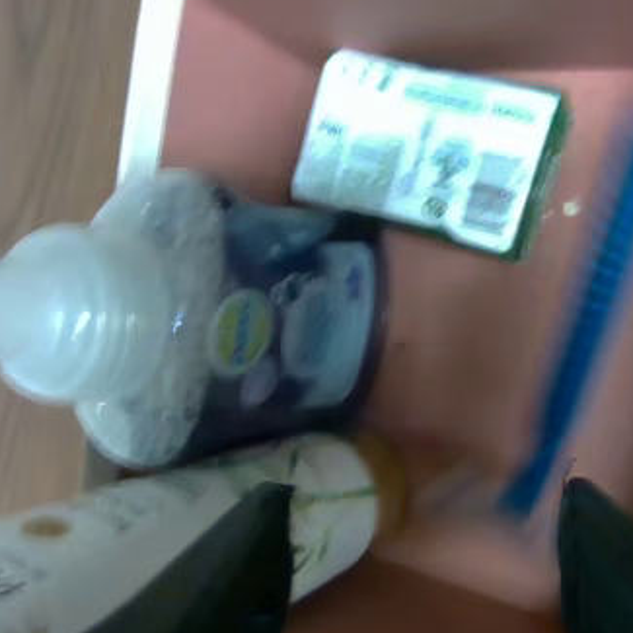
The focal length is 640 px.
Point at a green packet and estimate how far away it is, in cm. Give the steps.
Pixel: (433, 145)
Endpoints: (312, 113), (550, 180)
Apparent span = √((550 − 312)² + (180 − 113)²) = 247 px
Real span ≈ 8.7 cm
Depth = focal length × real span ÷ apparent span = 640 × 8.7 ÷ 247 = 22.5 cm
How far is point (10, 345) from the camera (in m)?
0.132
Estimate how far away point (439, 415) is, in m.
0.234
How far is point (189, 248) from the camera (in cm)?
15.6
